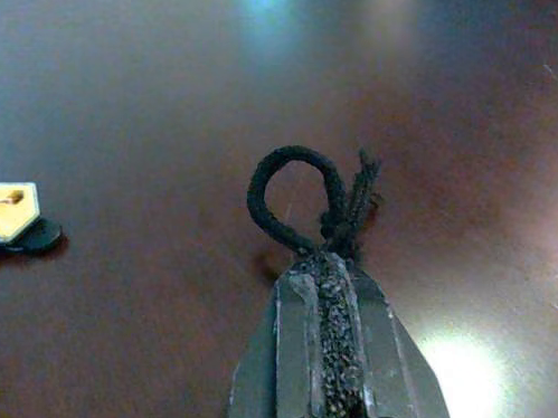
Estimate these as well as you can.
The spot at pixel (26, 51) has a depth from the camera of 22.5 centimetres.
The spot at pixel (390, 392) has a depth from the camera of 6.7 centimetres.
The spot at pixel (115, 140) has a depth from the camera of 17.1 centimetres.
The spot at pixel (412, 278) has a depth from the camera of 12.0 centimetres.
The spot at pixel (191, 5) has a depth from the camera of 25.9 centimetres.
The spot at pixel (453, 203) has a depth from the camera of 14.1 centimetres.
